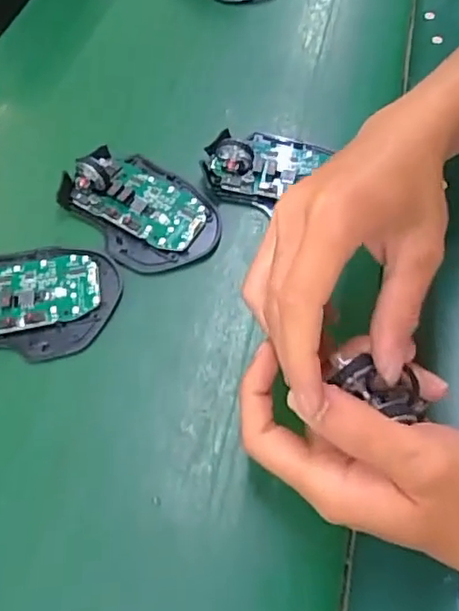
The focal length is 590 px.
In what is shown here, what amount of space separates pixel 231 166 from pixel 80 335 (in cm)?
14.8

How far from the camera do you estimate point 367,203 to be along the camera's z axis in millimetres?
259

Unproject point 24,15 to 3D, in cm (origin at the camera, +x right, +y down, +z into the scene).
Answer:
(-18.8, -26.5, 48.9)

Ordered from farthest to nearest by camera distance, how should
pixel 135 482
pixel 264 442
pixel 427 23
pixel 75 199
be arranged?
pixel 427 23
pixel 75 199
pixel 135 482
pixel 264 442

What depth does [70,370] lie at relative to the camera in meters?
0.366

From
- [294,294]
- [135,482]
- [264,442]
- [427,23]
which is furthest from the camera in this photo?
[427,23]

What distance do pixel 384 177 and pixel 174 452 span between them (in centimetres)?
18.5

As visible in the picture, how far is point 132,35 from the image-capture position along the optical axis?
0.504m

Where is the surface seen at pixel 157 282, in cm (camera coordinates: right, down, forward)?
(-4.7, -1.9, 38.5)

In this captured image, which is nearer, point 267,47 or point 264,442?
point 264,442

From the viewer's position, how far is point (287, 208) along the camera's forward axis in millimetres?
271

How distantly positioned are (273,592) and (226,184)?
0.762ft

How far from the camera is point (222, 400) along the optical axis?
0.355 meters

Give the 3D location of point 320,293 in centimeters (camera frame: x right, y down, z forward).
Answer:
(3.6, -0.8, 25.1)

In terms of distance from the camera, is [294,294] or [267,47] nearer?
[294,294]

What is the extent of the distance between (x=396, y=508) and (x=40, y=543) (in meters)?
0.182

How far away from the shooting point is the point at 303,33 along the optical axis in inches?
20.00

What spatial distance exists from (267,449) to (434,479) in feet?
0.225

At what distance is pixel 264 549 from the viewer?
0.331m

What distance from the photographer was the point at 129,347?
369 mm

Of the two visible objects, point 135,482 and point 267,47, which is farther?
point 267,47

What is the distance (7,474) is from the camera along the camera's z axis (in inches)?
13.93

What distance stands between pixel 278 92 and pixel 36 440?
1.205 ft
